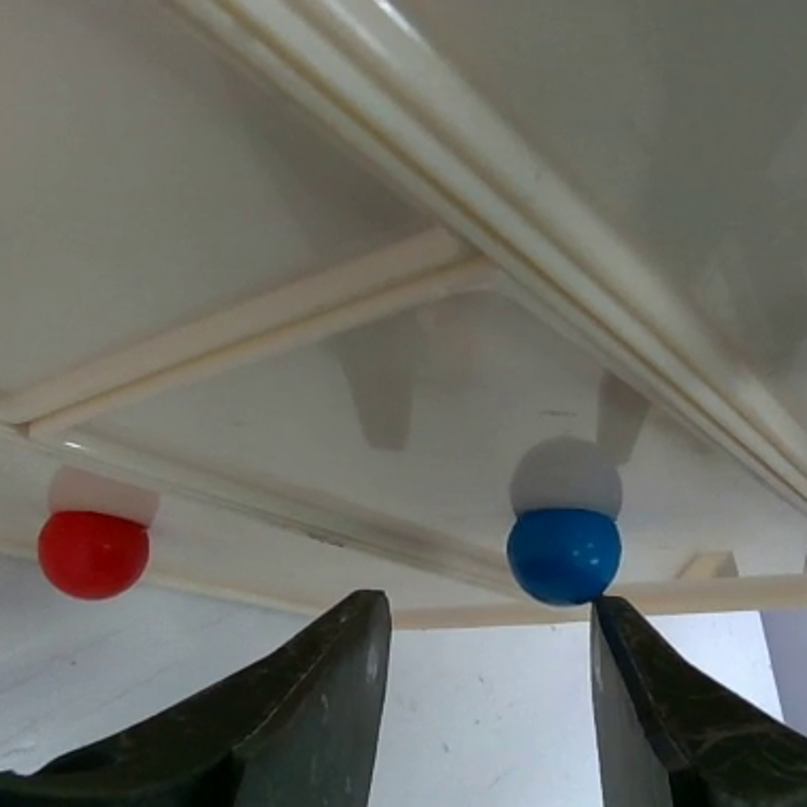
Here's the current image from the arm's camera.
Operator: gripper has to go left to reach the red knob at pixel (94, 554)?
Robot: Yes
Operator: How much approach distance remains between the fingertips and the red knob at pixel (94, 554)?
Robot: 0.8 centimetres
